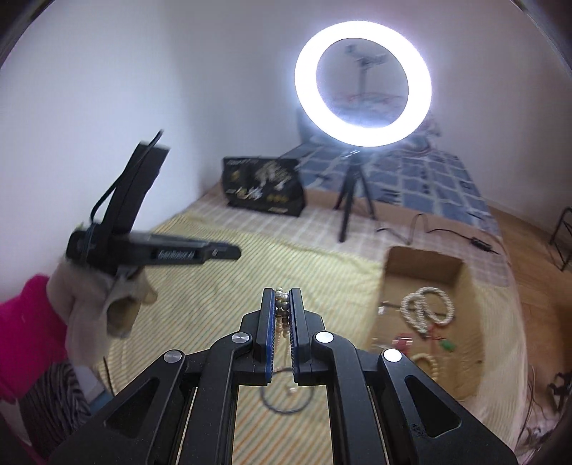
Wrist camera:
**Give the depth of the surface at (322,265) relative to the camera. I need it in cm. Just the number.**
42.7

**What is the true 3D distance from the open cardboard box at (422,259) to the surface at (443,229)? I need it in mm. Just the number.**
231

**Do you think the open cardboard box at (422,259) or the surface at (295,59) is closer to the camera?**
open cardboard box at (422,259)

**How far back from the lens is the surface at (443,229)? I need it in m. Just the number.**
0.478

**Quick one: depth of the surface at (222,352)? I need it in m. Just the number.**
0.068

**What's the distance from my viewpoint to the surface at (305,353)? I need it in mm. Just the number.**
73

